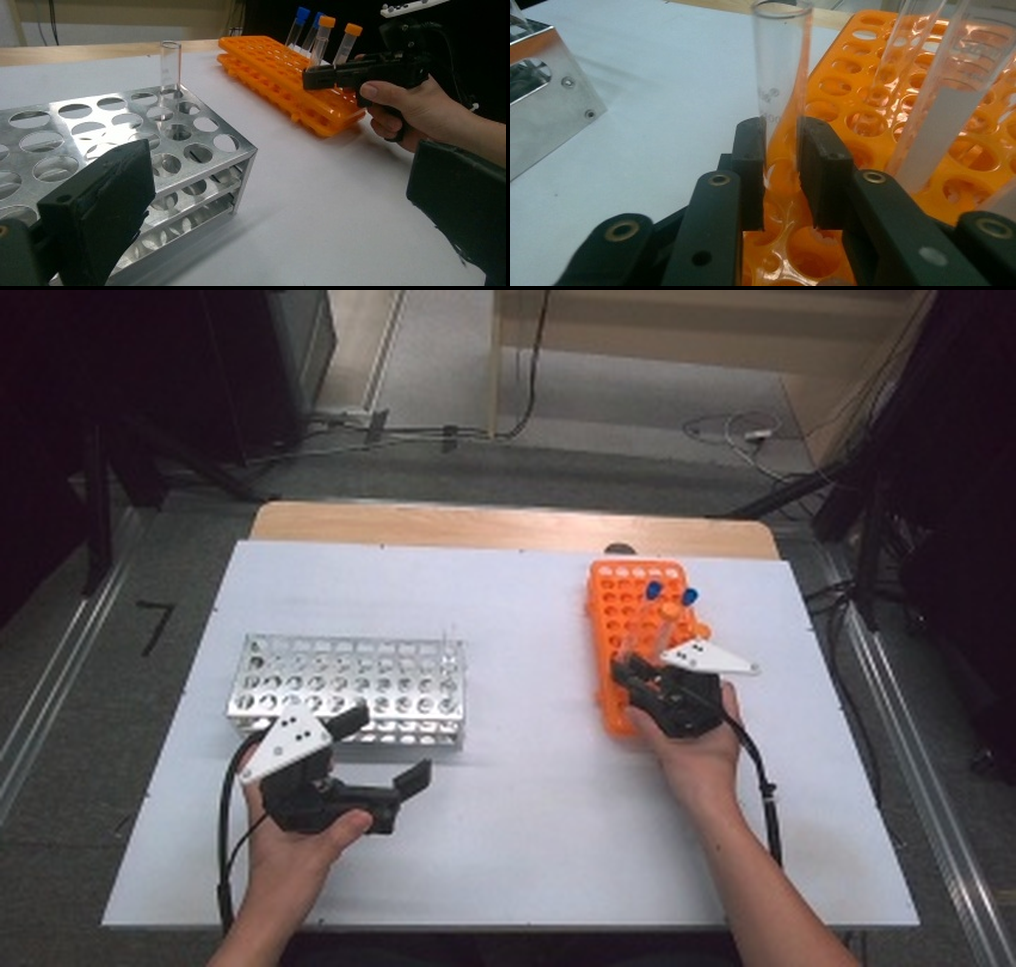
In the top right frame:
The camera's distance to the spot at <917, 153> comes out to 0.090 metres.
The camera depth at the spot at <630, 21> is 0.344 metres.
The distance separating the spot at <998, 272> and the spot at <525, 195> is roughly 0.234 metres.
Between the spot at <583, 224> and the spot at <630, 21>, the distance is 0.292 metres.
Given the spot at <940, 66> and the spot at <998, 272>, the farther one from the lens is the spot at <940, 66>.
